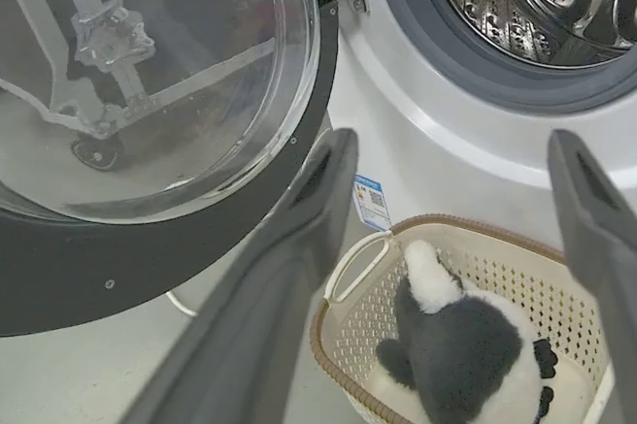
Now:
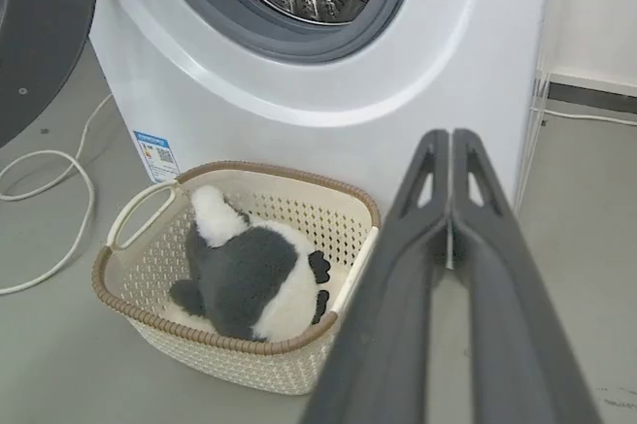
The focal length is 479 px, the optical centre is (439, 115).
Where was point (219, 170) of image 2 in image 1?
[432, 223]
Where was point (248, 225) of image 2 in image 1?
[462, 292]
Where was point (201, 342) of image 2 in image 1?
out of view
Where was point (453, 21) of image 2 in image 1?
out of view
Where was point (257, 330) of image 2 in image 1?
out of view
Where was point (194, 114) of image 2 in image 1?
[411, 162]
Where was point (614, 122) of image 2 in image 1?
out of view
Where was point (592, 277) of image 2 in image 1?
out of view
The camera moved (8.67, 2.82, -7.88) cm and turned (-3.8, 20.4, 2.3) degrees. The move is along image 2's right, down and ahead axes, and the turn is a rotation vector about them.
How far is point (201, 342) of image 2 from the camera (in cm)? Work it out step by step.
Match in image 1: out of view, so can't triangulate
Depth ≈ 46.8 cm
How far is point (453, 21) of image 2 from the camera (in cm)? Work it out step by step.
Match in image 1: out of view, so can't triangulate
Depth ≈ 47.6 cm
